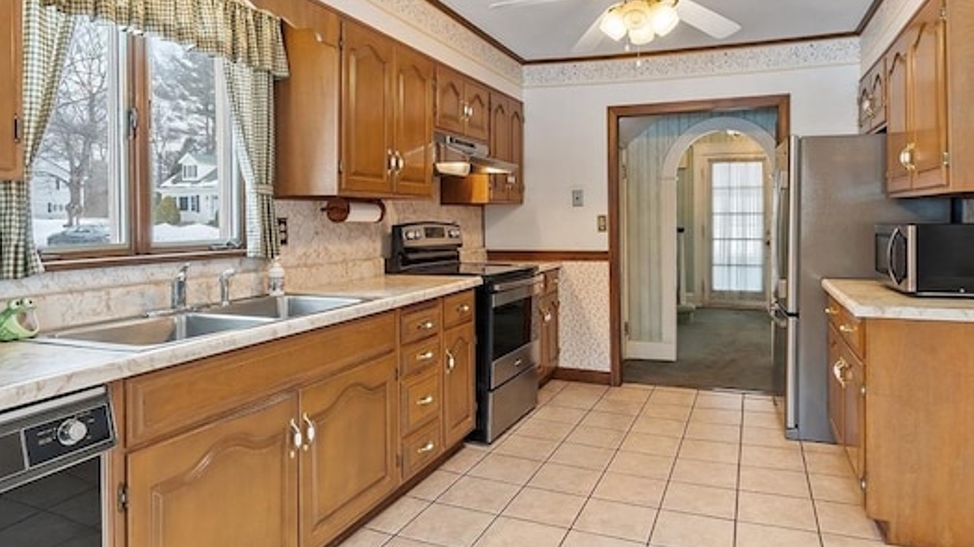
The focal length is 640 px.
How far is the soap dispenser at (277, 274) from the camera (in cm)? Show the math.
Opposite edges: (276, 257), (276, 296)
True size ≈ 15.8 cm
Size in the image = 296 − 257 = 39 px
Distance = focal length × true size / size in the image = 640 × 15.8 / 39 = 259.3 cm
